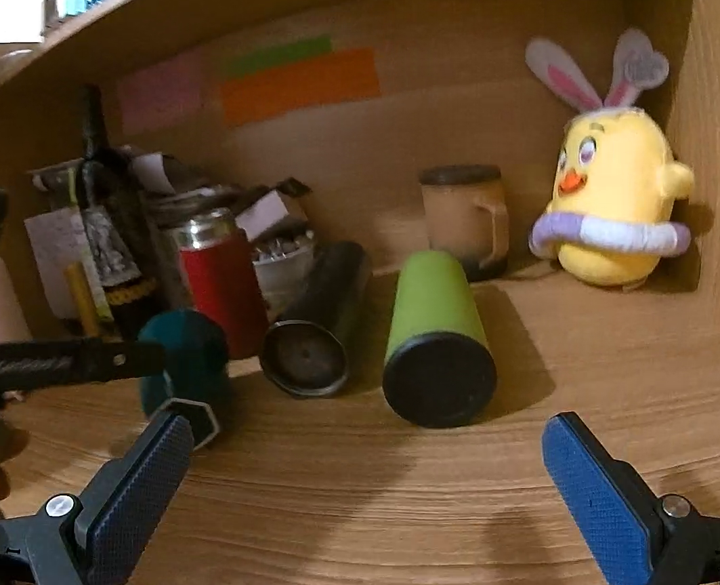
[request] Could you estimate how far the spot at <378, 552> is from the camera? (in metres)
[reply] About 0.166 metres.
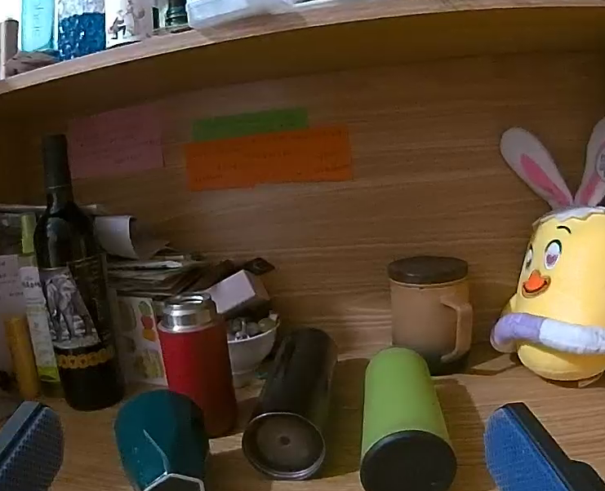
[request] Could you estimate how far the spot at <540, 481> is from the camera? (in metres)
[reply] About 0.082 metres.
